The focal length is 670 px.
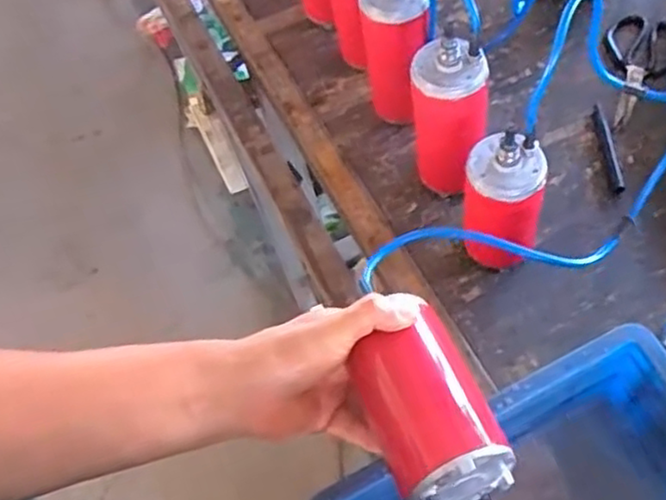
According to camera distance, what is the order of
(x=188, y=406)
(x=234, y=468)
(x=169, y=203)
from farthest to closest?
(x=169, y=203), (x=234, y=468), (x=188, y=406)

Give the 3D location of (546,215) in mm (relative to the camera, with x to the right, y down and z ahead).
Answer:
(242, -39, 733)

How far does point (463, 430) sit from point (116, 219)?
5.127 ft

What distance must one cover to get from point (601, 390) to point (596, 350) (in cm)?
8.5

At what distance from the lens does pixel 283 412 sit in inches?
18.28

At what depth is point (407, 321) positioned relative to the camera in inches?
17.78

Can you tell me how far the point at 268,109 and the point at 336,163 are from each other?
256 mm

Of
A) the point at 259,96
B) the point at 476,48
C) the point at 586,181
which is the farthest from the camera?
the point at 259,96

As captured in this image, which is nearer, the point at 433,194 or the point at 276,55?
the point at 433,194

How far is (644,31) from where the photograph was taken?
0.835 m

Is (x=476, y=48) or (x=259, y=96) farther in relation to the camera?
(x=259, y=96)

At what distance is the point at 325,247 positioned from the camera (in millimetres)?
776

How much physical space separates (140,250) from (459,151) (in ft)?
4.181

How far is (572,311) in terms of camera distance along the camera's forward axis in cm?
67.1

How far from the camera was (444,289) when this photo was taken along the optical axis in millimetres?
703

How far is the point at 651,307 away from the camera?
0.651 meters

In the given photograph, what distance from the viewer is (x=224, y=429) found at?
454 millimetres

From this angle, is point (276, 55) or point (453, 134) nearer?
point (453, 134)

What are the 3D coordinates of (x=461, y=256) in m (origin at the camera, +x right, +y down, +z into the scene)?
(0.141, 0.007, 0.720)

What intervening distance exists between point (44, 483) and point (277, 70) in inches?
23.92

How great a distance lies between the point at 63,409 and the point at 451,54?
43.2 centimetres

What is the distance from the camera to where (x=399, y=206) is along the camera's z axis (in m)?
0.769

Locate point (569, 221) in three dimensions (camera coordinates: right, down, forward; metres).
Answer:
(0.264, -0.031, 0.719)
